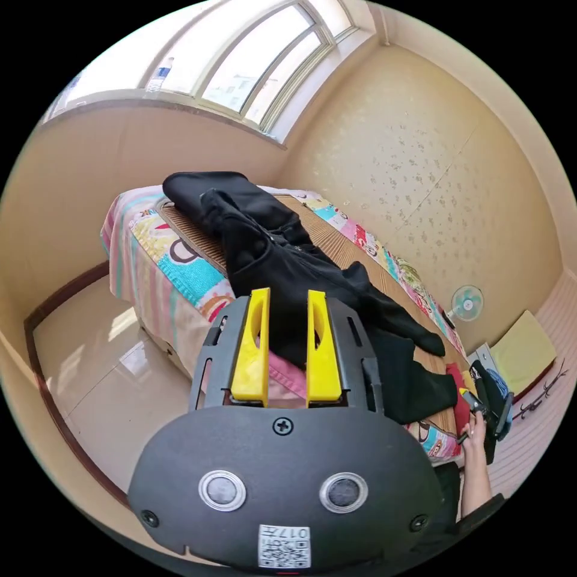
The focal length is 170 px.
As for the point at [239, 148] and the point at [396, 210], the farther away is the point at [396, 210].
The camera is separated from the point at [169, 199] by 33 cm.
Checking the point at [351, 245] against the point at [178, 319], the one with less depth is the point at [178, 319].
